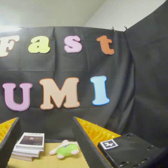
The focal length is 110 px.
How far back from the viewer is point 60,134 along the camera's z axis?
0.874 metres

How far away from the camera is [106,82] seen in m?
1.102

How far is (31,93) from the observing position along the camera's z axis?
2.994ft

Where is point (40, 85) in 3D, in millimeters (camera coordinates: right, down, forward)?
(-411, 24, 947)

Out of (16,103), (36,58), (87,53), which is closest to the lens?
(16,103)

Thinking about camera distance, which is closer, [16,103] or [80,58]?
[16,103]

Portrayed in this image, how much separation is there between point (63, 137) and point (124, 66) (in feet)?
3.456

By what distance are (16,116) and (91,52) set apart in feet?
3.655

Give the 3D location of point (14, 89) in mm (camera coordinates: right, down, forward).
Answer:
(-671, 69, 883)

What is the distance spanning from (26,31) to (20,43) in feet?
0.776

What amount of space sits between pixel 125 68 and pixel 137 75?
0.564ft

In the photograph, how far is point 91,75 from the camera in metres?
1.094

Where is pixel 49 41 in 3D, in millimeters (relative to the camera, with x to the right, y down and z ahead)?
(-374, -573, 1094)

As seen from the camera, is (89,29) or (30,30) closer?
(30,30)

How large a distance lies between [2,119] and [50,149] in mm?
606

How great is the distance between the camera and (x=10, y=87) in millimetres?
877

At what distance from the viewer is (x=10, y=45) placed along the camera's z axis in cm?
98.2

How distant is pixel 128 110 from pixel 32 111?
0.967 metres

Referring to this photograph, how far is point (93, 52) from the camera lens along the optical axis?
1.170m

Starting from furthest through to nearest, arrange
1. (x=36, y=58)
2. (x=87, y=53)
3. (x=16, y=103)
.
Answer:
(x=87, y=53) > (x=36, y=58) > (x=16, y=103)

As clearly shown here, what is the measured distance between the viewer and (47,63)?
1022 millimetres

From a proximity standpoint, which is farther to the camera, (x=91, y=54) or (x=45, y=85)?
(x=91, y=54)

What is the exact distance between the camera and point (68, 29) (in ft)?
4.033
